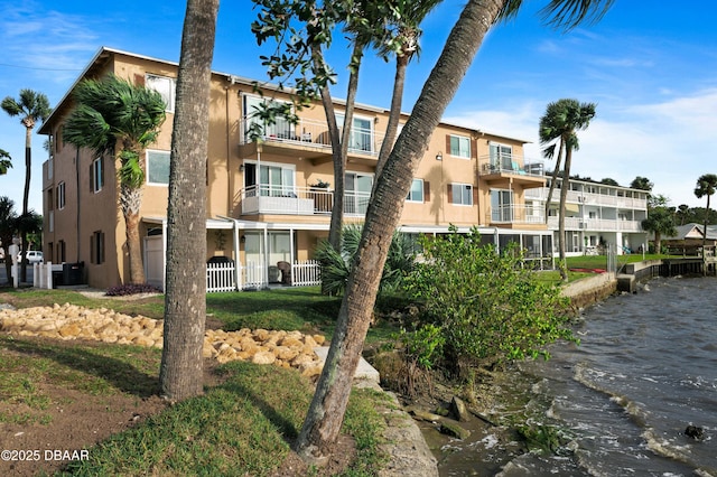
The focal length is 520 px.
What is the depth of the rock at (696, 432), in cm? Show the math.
Edges: (684, 431), (705, 435)
Actual span: about 32.8 cm
Span in the image = sqrt((705 - 684)^2 + (435 - 431)^2) = 21 px
Depth = focal length * actual span / span in the image = 520 * 32.8 / 21 = 812.2 cm
